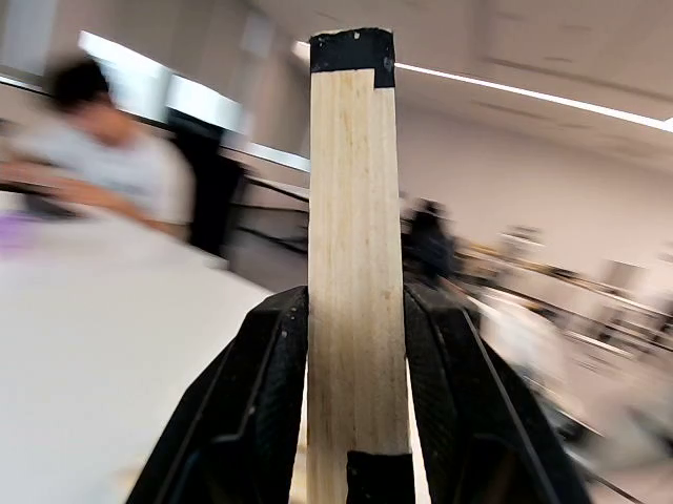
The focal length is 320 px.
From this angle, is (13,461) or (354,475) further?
(13,461)

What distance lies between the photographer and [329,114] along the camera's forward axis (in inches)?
3.79

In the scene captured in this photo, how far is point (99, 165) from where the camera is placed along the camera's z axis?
101.0 centimetres

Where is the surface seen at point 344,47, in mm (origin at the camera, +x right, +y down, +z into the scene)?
(-1, -69, 97)

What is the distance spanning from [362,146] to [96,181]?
1247 millimetres

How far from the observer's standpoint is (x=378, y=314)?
0.09m

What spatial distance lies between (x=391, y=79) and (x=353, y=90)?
0.01 meters

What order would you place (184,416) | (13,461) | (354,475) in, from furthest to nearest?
(13,461), (354,475), (184,416)

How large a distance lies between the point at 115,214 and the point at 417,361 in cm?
111.1

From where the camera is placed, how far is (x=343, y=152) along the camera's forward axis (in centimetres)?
9.6

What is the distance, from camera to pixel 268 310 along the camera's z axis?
7.9 cm

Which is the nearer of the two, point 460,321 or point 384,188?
point 460,321

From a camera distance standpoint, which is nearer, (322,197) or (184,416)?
(184,416)

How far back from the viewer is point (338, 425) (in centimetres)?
8.6

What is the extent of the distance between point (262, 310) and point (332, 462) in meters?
0.05

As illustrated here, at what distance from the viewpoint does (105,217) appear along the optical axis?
0.88 metres

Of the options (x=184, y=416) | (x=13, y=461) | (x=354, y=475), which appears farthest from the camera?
(x=13, y=461)

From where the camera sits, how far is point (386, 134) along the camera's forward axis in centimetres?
9.6

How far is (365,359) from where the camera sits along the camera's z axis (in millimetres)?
86

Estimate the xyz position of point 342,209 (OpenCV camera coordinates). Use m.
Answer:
(-0.001, -0.019, 0.094)

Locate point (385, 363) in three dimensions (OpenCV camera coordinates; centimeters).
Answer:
(1.0, 2.4, 8.5)

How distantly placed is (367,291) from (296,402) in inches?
1.34

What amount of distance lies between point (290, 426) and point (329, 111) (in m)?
0.09
